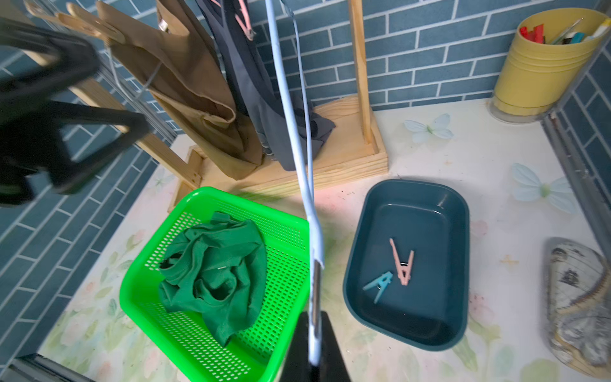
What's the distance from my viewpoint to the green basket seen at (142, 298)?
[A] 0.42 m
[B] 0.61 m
[A] 0.42 m
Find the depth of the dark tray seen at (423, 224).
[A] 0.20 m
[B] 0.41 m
[B] 0.41 m
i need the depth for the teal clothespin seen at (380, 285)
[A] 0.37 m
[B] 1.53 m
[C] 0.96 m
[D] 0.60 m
[A] 0.37 m
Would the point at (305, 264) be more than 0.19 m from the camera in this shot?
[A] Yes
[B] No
[A] Yes
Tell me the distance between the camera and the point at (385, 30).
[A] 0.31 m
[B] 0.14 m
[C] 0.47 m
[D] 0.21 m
[C] 0.47 m
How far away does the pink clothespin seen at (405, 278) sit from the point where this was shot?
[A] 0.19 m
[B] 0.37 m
[B] 0.37 m
